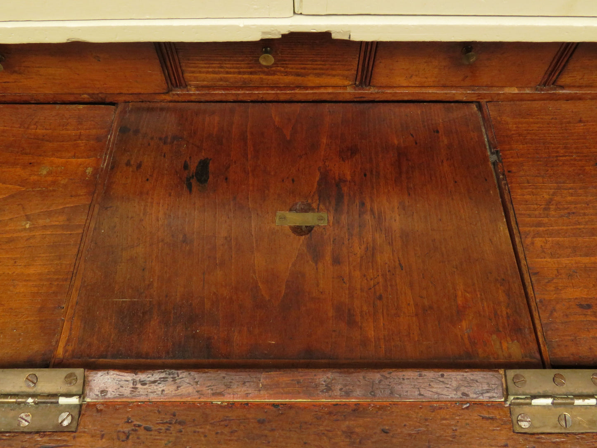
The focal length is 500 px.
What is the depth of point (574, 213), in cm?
49.0
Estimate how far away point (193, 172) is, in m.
0.515
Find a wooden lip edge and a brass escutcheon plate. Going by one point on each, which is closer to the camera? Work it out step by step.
Wooden lip edge: pixel (295, 384), depth ≈ 41.5 cm
Brass escutcheon plate: pixel (301, 218), depth ≈ 49.1 cm
Depths: 41.5 < 49.1
Closer: wooden lip edge
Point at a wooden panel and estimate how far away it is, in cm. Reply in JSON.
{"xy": [280, 279], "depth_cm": 46.4}
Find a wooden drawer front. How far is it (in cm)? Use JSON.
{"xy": [455, 63], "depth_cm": 51.0}
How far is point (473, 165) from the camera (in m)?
0.518
